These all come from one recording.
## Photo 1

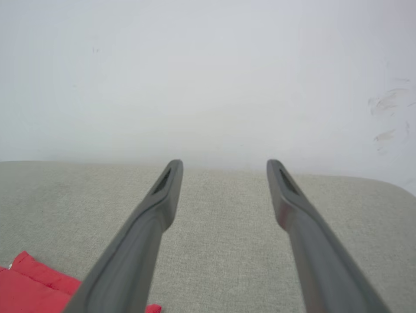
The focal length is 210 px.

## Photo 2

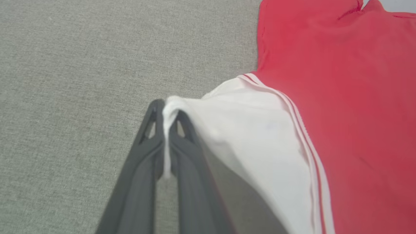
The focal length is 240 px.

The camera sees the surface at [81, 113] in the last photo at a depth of 193mm.
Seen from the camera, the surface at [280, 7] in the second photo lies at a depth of 350mm.
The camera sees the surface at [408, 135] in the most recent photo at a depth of 270mm.
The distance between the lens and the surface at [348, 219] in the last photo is 204mm.
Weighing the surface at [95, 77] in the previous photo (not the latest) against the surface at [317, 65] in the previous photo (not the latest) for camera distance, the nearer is the surface at [317, 65] in the previous photo (not the latest).
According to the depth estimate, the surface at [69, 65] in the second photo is 216mm from the camera.
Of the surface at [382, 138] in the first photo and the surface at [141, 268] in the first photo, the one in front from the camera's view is the surface at [141, 268] in the first photo.
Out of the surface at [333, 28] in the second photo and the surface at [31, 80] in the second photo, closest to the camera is the surface at [31, 80] in the second photo.
